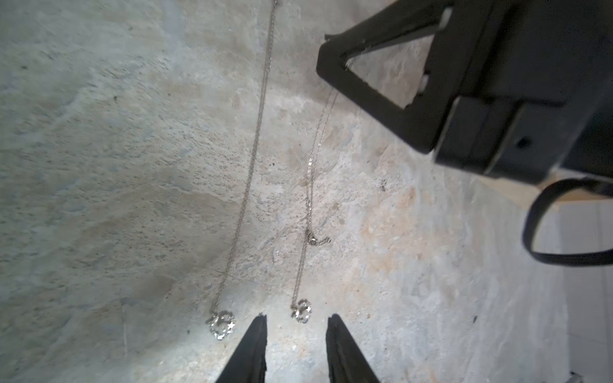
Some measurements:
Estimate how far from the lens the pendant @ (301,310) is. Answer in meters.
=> Around 0.152 metres.
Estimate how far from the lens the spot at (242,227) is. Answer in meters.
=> Around 0.136 metres.
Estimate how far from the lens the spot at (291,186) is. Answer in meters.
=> Around 0.154 metres.
